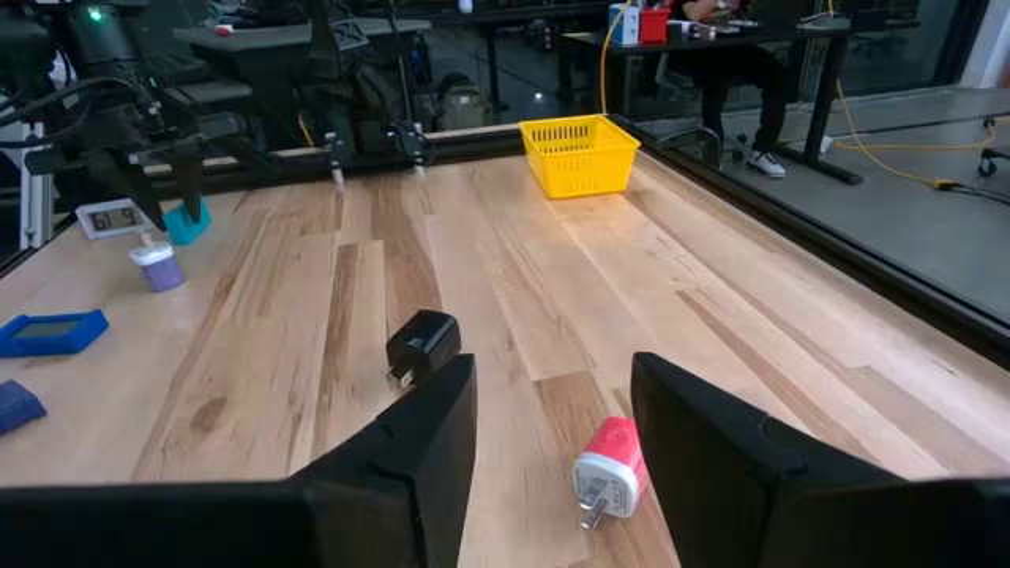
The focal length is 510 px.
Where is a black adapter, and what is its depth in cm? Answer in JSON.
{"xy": [420, 344], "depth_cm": 31.1}
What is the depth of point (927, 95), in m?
4.799
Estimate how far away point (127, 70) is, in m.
0.459
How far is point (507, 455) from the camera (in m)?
0.274
